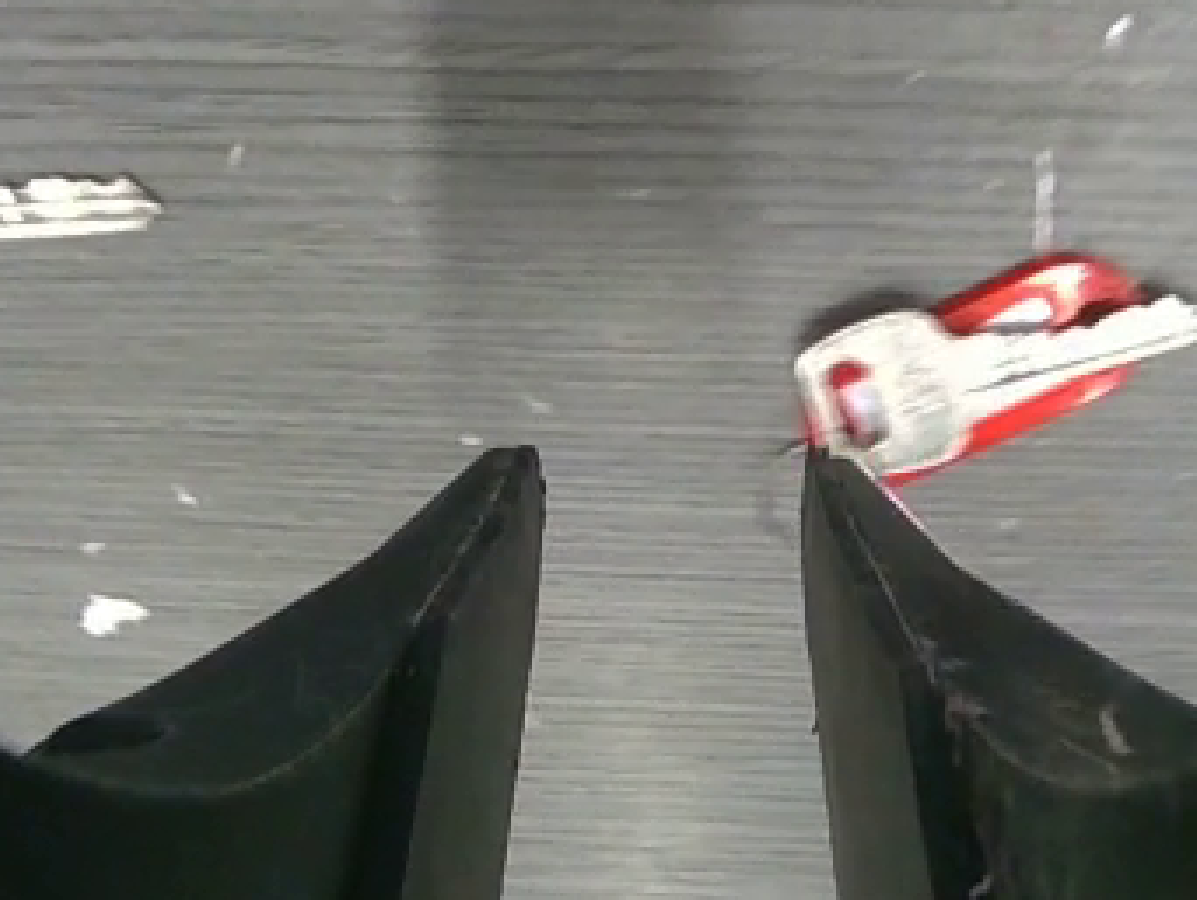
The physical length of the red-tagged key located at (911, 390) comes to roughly five centimetres.
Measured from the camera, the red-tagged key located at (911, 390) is nineteen centimetres away.
